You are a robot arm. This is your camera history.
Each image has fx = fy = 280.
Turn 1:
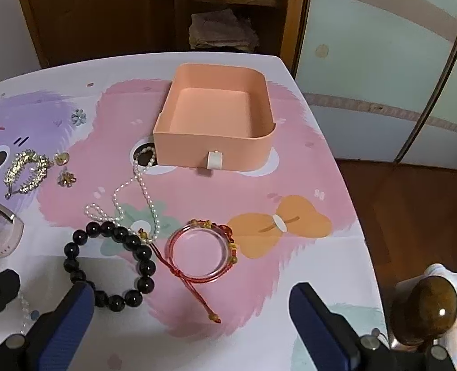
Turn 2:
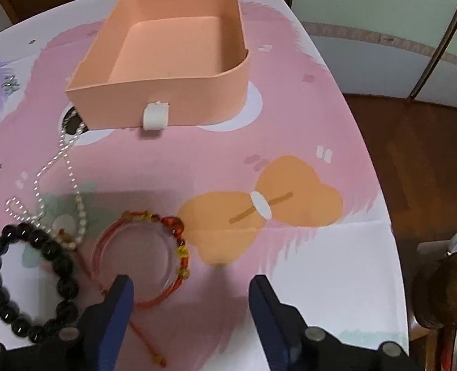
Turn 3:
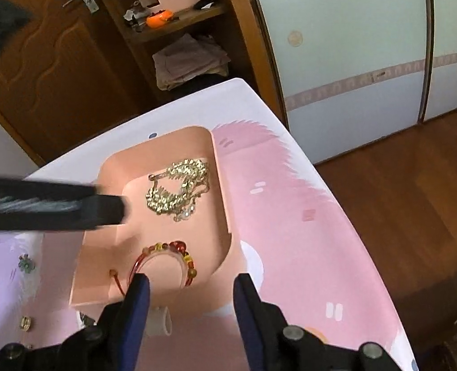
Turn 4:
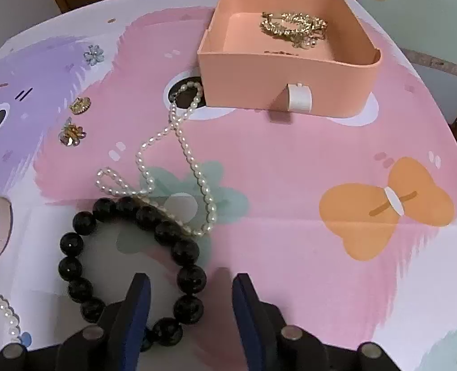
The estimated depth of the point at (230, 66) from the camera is 6.6 inches.
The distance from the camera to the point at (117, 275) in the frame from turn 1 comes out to 8.7 inches.
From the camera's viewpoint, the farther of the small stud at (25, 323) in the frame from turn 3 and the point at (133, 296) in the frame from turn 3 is the small stud at (25, 323) in the frame from turn 3.
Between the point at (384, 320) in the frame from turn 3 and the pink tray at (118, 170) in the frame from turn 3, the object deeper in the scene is the pink tray at (118, 170) in the frame from turn 3.
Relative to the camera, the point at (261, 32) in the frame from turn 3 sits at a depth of 26.9 inches.
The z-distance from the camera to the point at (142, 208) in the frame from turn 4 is 6.0 inches.
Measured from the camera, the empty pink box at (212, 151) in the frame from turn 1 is 11.4 inches away.
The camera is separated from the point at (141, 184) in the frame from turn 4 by 6.7 inches.
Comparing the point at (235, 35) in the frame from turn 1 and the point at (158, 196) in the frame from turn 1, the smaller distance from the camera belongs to the point at (158, 196) in the frame from turn 1.
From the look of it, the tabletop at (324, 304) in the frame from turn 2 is 5.9 inches from the camera.
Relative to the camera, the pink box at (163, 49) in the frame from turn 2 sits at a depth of 9.9 inches.
